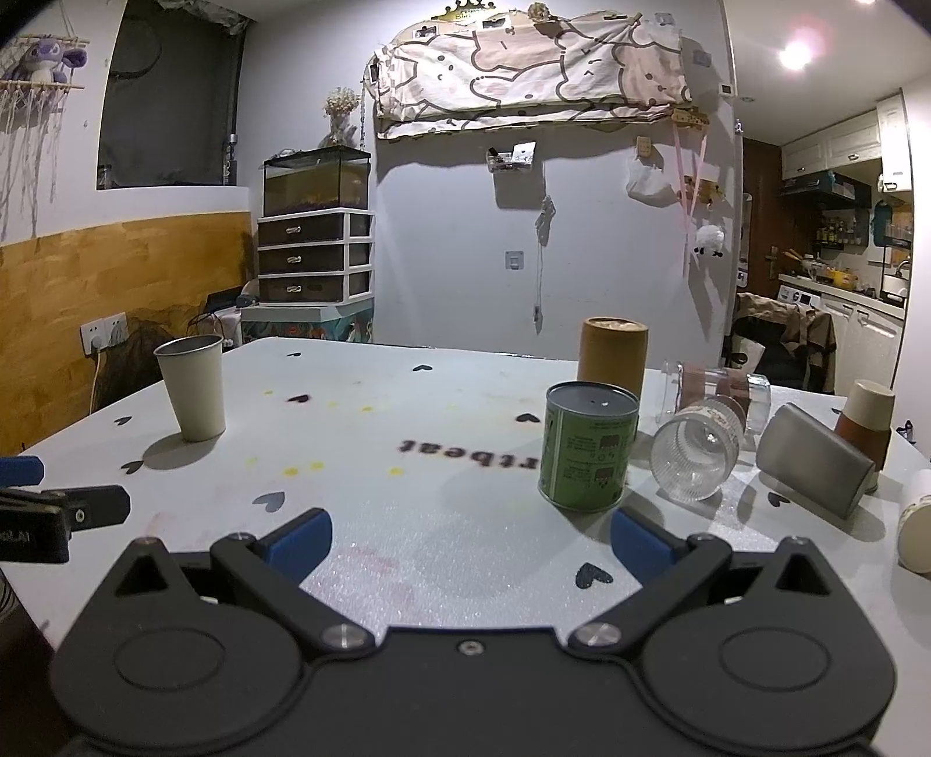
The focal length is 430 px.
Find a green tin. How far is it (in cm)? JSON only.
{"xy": [589, 446], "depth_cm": 29.4}
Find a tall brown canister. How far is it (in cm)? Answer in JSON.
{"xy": [613, 358], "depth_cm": 38.8}
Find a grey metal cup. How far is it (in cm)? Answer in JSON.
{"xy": [815, 460], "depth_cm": 29.2}
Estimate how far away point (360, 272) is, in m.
1.24
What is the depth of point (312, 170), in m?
1.07
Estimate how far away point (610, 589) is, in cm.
23.7
